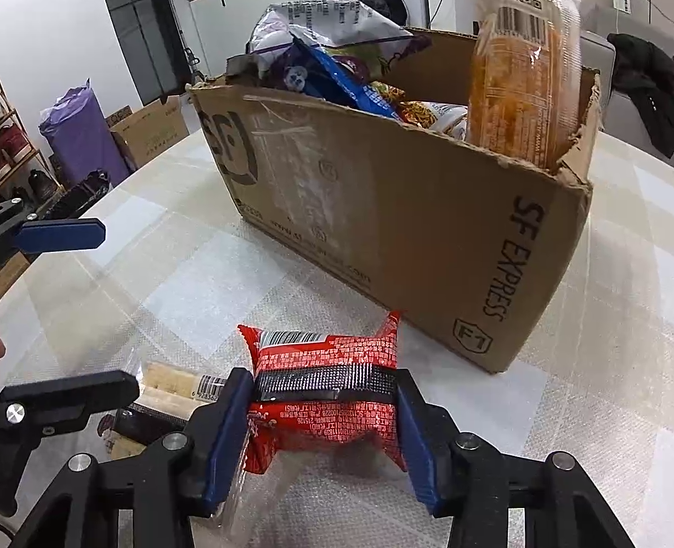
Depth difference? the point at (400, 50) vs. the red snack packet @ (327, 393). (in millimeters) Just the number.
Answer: 24
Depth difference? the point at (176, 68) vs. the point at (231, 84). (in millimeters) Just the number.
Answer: 2533
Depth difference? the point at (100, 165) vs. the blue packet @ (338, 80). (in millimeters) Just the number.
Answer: 1111
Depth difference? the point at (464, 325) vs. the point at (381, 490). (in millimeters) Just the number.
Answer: 22
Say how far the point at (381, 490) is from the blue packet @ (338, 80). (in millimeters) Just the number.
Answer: 153
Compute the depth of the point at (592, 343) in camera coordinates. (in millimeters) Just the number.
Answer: 137
